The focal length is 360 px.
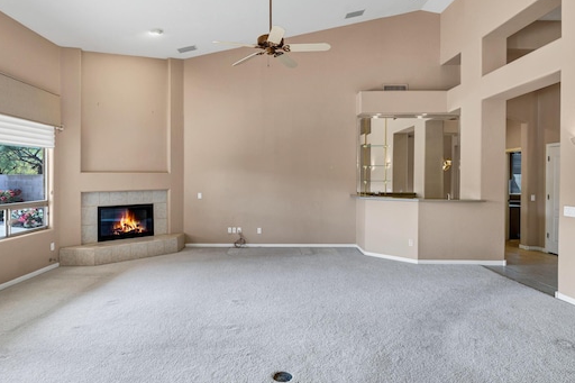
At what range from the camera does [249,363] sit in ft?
9.02

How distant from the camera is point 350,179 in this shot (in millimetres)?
7149

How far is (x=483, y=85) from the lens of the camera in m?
5.76

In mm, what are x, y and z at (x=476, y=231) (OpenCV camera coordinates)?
(3052, 648, 6035)

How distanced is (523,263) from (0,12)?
844cm

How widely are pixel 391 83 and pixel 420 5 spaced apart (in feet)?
4.75

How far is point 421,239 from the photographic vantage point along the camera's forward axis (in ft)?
19.7

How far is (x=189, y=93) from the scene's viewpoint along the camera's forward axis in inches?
275

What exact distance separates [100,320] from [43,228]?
2.85 meters

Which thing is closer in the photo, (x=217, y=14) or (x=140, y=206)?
(x=217, y=14)

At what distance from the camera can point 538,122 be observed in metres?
7.23

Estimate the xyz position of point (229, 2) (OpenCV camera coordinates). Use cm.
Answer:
(-83, -269, 508)

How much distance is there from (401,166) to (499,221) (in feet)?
6.05

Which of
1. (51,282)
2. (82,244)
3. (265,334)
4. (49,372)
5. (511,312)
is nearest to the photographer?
(49,372)

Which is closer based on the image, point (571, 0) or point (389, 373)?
point (389, 373)

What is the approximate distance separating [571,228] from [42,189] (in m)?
7.09

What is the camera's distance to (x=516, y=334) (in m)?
3.36

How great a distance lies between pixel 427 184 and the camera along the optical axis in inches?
275

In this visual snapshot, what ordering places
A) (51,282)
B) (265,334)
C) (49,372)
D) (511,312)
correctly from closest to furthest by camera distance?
(49,372) < (265,334) < (511,312) < (51,282)

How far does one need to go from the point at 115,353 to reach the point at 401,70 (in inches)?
259

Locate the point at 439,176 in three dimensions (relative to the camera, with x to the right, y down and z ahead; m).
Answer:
(2.86, -0.28, 6.97)

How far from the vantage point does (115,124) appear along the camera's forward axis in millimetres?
6287

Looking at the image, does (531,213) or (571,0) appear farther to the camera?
(531,213)
